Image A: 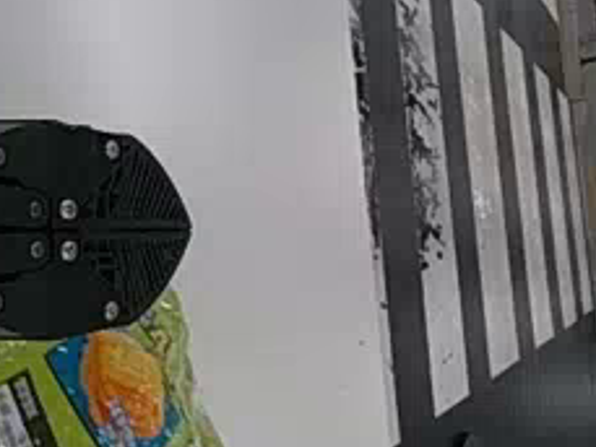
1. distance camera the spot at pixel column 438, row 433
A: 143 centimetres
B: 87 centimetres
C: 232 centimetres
C
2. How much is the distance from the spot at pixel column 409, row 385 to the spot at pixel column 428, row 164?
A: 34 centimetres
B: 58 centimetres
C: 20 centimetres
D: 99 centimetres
D
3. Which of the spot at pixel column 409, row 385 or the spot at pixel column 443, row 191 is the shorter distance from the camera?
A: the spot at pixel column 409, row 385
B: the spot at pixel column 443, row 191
A
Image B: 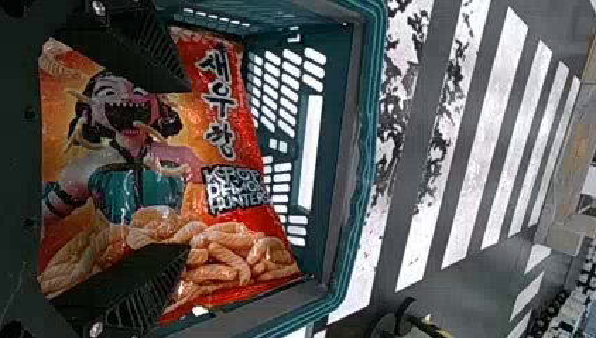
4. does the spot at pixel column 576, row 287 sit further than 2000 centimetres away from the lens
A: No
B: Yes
A
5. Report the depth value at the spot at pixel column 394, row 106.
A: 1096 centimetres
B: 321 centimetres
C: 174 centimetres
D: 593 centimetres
C
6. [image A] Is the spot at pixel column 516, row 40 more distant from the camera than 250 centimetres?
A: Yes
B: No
A
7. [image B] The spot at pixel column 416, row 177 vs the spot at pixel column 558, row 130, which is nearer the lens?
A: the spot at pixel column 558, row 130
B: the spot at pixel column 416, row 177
B
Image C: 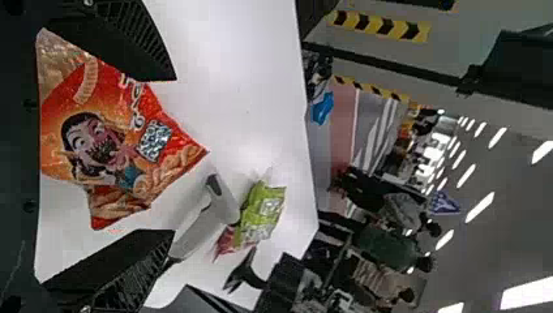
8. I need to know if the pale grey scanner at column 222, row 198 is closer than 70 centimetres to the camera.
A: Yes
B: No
A
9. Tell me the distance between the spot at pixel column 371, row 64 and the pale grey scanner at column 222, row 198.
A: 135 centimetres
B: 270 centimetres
A
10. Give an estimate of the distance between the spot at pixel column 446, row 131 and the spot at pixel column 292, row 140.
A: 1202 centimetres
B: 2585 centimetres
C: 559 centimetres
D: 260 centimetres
A
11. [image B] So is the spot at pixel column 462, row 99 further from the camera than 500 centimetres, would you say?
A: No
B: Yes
A
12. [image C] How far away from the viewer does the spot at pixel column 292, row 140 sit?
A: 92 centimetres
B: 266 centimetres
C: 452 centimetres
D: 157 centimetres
A
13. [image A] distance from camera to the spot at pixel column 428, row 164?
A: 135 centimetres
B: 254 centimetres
B
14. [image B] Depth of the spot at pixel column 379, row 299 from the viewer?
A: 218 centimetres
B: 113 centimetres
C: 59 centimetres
A
